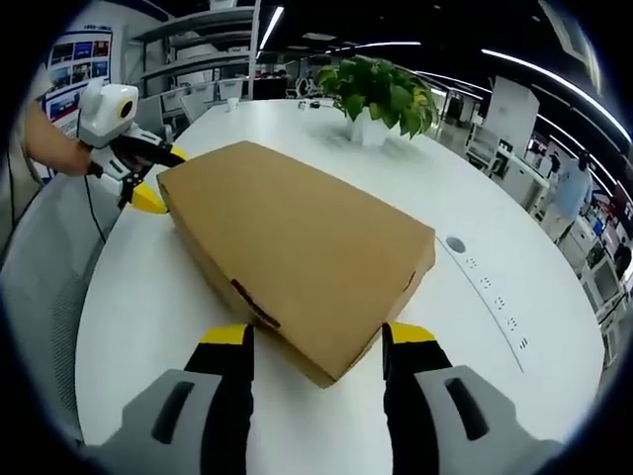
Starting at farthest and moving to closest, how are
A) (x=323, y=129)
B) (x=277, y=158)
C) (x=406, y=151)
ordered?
(x=323, y=129)
(x=406, y=151)
(x=277, y=158)

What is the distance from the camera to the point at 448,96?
4101 mm

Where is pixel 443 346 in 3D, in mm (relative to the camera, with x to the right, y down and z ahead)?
(138, 124, 173)

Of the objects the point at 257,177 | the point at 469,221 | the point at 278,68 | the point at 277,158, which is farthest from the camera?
the point at 278,68

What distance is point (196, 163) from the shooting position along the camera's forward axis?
22.7 cm

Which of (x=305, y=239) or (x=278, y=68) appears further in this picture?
(x=278, y=68)

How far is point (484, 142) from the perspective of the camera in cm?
204.2

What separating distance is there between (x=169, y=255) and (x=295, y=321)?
230 millimetres

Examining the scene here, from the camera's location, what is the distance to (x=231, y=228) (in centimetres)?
14.6

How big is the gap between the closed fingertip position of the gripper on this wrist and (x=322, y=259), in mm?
40

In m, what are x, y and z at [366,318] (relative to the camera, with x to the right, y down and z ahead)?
(0.026, 0.045, 0.104)

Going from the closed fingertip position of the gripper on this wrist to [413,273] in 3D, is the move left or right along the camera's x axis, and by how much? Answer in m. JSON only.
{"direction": "right", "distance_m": 0.055}

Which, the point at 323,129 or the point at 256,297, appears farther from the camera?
the point at 323,129

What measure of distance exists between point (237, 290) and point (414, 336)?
97mm

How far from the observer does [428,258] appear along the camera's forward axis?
0.162 meters

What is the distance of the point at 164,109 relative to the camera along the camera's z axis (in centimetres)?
156.0

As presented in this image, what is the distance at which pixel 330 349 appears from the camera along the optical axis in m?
0.090

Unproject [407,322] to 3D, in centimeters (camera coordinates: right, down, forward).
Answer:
(9.8, 9.6, 19.7)

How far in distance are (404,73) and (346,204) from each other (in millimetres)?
526

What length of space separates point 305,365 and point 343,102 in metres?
0.631

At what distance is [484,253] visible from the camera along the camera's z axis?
0.287 m

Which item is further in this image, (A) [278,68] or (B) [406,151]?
(A) [278,68]

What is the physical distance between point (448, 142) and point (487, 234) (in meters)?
4.817

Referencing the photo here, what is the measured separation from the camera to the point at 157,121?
1351 mm

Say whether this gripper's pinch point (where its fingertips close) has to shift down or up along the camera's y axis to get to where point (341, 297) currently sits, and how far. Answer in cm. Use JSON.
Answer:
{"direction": "up", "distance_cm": 2.0}

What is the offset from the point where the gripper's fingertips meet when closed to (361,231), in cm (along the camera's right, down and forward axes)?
(2.2, -5.8, 2.7)

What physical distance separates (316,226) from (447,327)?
0.194 meters
